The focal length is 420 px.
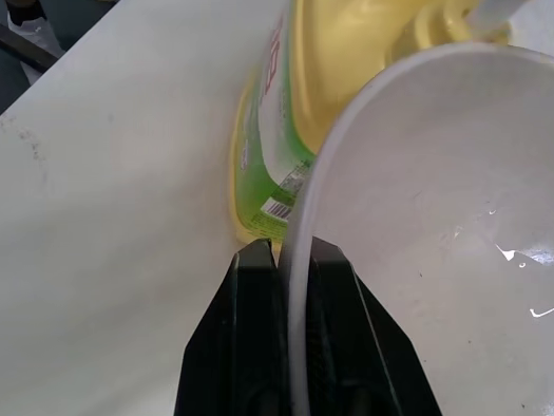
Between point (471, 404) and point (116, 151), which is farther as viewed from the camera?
point (116, 151)

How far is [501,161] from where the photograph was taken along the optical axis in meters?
0.133

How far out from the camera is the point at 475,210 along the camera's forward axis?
0.140 meters

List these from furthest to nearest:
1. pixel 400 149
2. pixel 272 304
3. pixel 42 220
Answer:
pixel 42 220
pixel 400 149
pixel 272 304

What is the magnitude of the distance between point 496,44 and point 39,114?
0.809ft

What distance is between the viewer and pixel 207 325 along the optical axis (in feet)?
0.214

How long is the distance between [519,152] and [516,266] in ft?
0.132

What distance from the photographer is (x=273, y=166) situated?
0.180 metres

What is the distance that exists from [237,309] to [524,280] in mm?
120

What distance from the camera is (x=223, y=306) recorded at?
68 mm

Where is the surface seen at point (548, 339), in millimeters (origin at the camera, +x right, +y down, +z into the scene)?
(92, 45, 141)

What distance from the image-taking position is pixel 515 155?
0.131 meters

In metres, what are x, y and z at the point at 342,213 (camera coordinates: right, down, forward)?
(0.019, 0.002, 0.120)

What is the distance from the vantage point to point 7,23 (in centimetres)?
95.3

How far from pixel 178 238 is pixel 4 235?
0.095 m

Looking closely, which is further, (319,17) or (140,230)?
(140,230)

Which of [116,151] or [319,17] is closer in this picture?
[319,17]

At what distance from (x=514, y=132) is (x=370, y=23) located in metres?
0.059

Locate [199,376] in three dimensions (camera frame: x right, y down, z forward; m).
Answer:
(-0.011, 0.024, 0.059)

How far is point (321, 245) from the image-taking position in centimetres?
8.1

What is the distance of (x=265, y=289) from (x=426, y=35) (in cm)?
9.6

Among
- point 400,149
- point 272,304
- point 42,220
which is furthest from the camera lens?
point 42,220

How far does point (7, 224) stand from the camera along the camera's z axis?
0.224m
